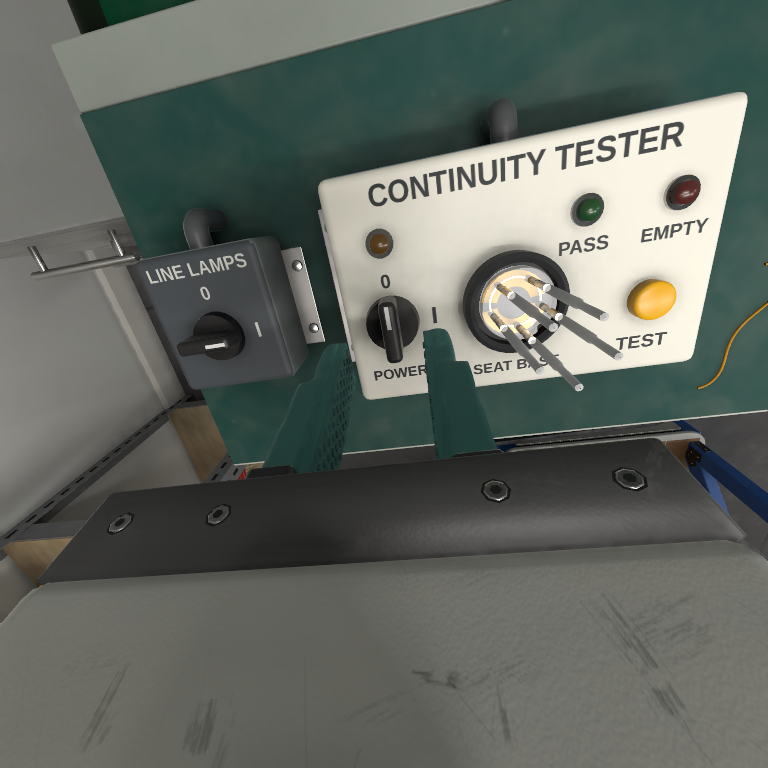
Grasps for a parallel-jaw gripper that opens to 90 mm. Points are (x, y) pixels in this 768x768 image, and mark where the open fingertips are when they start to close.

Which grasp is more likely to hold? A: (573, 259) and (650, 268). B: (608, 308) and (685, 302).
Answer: B

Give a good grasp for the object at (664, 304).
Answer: [[624, 335], [673, 258]]

